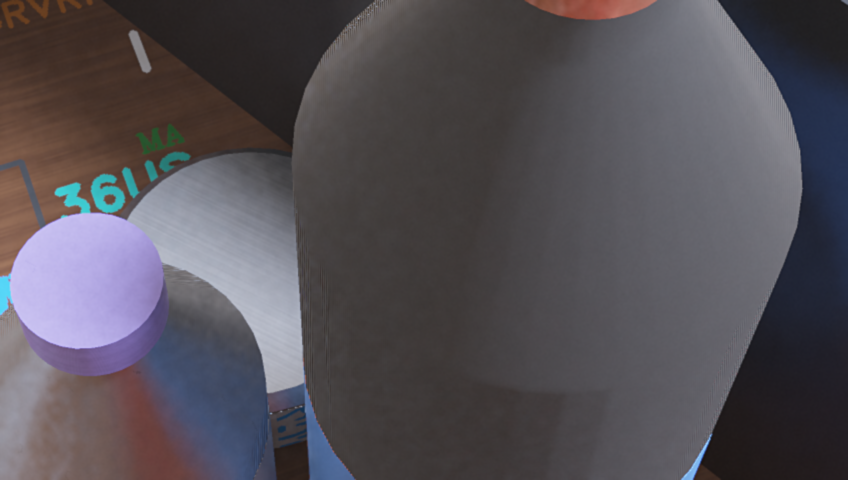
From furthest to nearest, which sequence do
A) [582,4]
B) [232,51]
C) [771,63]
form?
[232,51] → [771,63] → [582,4]

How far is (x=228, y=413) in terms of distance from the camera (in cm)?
41.3

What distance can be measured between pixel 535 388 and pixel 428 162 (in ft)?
0.14

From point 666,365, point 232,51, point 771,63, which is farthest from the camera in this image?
point 232,51

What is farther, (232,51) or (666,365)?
(232,51)

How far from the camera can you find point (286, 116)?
0.59m

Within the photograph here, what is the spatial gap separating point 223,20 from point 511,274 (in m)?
0.29

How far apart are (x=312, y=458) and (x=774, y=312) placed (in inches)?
4.76

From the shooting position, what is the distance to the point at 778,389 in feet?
1.60

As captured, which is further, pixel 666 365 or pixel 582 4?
pixel 666 365

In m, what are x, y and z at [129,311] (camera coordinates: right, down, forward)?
(-0.058, 0.014, 0.374)

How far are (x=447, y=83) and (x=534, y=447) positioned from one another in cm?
7.5

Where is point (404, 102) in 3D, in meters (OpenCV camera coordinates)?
(-0.003, -0.021, 0.297)

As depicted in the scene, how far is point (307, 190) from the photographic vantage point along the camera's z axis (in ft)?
1.05

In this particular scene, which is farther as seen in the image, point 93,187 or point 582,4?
point 93,187

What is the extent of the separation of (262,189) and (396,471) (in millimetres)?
204

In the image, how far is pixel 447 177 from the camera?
0.29 meters

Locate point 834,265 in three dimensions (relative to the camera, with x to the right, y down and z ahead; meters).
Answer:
(0.092, 0.006, 0.430)

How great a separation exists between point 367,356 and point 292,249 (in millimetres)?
218

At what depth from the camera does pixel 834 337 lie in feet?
1.48

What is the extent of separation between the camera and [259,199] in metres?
0.55

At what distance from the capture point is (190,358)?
0.40m

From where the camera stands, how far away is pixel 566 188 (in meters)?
0.29
